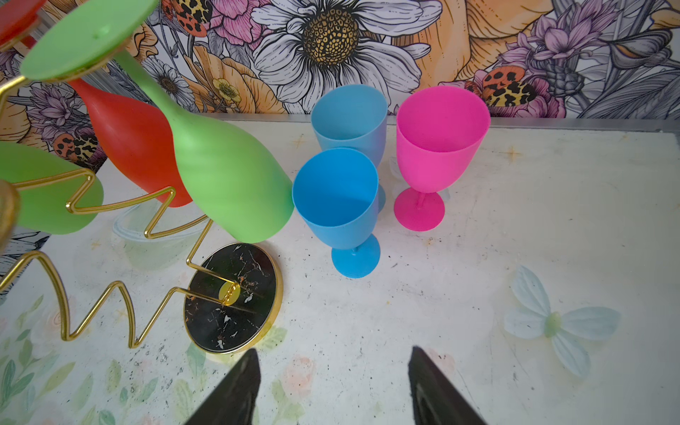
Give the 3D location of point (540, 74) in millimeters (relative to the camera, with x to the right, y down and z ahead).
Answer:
(315, -214, 363)

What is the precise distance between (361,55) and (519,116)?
0.301 metres

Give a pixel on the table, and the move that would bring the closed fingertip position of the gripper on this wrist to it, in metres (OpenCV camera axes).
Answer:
[516, 220], offset (0.259, -0.056, 0.241)

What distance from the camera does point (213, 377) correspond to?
334 millimetres

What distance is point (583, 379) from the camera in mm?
253

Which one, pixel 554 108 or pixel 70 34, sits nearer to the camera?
pixel 70 34

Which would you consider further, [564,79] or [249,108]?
[249,108]

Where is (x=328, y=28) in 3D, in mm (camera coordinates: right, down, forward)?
(-7, -298, 384)

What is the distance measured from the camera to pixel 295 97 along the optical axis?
0.519 metres

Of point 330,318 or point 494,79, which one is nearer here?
point 330,318

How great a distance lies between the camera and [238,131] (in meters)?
0.189

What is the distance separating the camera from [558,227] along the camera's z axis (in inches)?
12.61

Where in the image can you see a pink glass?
(440, 147)

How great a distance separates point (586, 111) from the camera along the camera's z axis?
391mm

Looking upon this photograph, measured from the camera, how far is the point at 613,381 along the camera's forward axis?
248mm

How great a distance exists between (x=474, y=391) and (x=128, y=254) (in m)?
0.605

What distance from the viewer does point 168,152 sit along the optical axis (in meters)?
0.243

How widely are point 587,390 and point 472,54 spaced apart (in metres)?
0.424

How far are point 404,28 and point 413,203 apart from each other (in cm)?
24.6
